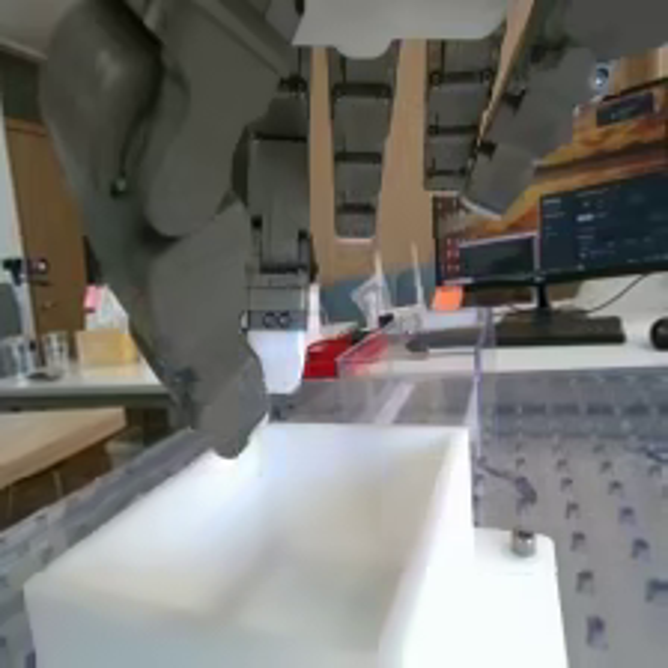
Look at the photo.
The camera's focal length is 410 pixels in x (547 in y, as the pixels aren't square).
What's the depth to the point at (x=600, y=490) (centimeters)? 23 cm
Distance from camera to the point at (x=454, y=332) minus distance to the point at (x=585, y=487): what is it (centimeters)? 21 cm
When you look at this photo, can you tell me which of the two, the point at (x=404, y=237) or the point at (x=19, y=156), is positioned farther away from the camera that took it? the point at (x=19, y=156)
